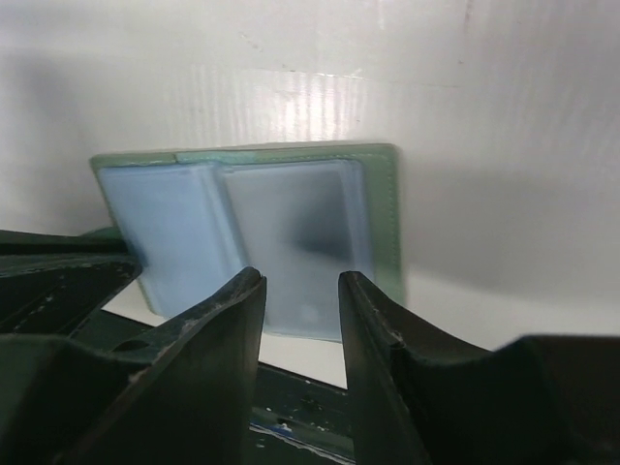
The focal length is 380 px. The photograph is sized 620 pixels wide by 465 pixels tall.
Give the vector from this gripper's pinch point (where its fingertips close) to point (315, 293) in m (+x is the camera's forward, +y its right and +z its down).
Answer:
(0.035, 0.006, 0.012)

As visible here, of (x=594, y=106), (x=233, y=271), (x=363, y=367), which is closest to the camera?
(x=363, y=367)

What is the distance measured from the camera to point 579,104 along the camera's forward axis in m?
0.116

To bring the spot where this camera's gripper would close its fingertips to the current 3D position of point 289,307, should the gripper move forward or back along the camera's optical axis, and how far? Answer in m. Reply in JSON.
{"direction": "forward", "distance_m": 0.046}

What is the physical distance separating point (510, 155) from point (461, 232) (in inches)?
1.35

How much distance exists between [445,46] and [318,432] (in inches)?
9.28

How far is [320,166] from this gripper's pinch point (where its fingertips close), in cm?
4.5

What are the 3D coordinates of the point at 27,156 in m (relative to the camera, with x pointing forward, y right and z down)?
(0.215, -0.160, -0.042)

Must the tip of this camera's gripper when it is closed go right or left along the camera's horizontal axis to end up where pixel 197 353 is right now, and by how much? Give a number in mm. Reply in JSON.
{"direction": "left", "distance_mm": 18}

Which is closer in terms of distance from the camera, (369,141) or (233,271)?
(369,141)

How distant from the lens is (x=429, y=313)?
17.3 cm

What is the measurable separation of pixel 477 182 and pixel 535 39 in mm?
48

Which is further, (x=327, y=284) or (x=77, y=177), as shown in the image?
(x=77, y=177)

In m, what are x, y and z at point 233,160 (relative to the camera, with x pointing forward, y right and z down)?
(0.167, -0.032, -0.030)

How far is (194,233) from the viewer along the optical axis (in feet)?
0.626

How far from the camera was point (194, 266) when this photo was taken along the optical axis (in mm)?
202

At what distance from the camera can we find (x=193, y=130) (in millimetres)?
169

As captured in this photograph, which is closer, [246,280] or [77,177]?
[246,280]

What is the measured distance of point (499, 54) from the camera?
11.7 centimetres

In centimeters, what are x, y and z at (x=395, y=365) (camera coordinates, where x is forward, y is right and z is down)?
(6.2, 1.5, 2.2)

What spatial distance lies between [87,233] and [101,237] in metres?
0.023

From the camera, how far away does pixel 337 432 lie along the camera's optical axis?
24.3 cm

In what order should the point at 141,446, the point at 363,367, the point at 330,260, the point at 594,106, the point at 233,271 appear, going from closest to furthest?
the point at 141,446
the point at 363,367
the point at 594,106
the point at 330,260
the point at 233,271

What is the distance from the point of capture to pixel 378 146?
0.144 m

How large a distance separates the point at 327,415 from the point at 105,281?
0.154 metres

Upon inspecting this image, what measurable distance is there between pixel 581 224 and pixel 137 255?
8.25 inches

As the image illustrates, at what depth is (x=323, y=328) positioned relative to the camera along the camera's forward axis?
197 mm
